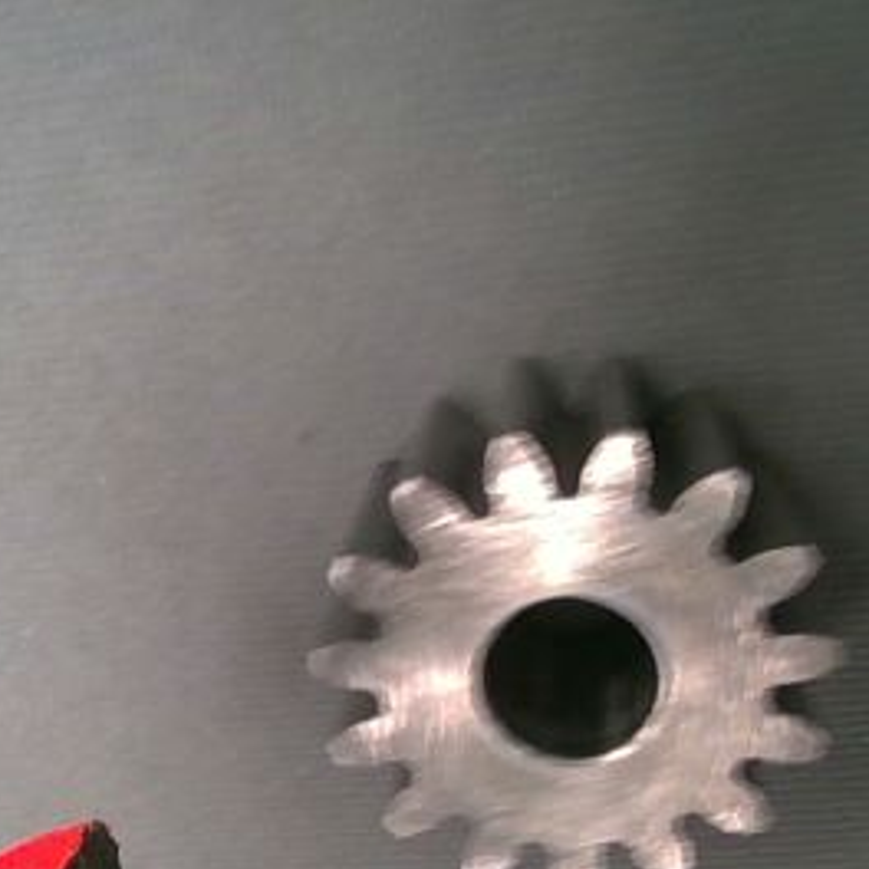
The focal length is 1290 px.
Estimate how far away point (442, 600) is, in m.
0.10
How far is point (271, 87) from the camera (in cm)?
11.0
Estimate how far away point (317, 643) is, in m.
0.13
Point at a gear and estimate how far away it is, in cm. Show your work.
Position in the image: (600, 584)
Edges: (311, 663), (837, 663)
Size in pixels = 837 - 311 = 526 px
Physical size ~ 4.3 cm
Distance from the camera = focal length * physical size / size in pixels = 1290 * 4.3 / 526 = 10.5 cm
